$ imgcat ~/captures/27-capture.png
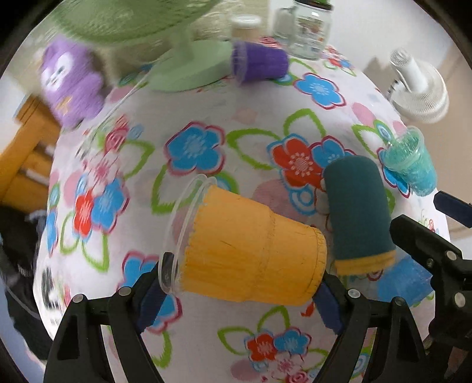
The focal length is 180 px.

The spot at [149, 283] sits 78 millimetres from the camera.
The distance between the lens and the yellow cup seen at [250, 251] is 81 millimetres.
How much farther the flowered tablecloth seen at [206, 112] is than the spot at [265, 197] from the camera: 34 millimetres.
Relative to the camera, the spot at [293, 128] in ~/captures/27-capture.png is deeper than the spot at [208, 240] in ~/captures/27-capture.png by 130 millimetres.
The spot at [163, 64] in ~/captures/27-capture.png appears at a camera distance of 229 millimetres.
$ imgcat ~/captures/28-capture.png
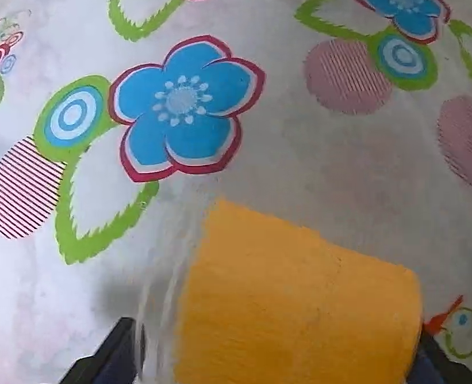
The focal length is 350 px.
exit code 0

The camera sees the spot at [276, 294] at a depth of 88 millimetres.
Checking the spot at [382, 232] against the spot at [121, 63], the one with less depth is the spot at [382, 232].
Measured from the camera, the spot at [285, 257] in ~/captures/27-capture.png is 84 millimetres away.
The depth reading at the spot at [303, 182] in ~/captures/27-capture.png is 190 millimetres.
